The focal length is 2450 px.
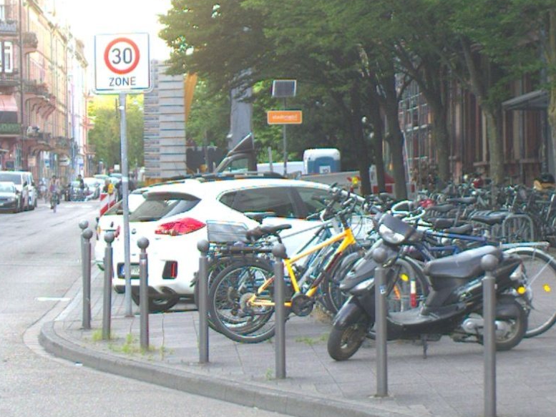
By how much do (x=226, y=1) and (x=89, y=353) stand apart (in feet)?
124

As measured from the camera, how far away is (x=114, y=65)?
81.3 ft

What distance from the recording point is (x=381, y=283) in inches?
715

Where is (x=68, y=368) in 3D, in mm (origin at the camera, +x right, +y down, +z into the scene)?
(-1706, 1293, 19883)

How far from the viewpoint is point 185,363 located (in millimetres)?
18859

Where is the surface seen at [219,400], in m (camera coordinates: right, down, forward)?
(-0.41, 1.34, 17.14)

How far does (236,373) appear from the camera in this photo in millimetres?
18057

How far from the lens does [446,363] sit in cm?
1796

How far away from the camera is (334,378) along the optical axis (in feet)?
56.9

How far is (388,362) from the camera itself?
18314 mm

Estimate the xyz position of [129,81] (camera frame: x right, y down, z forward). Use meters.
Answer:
(-1.53, -1.30, 25.14)

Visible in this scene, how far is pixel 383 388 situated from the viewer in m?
16.6

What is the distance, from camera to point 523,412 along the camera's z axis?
1480 centimetres
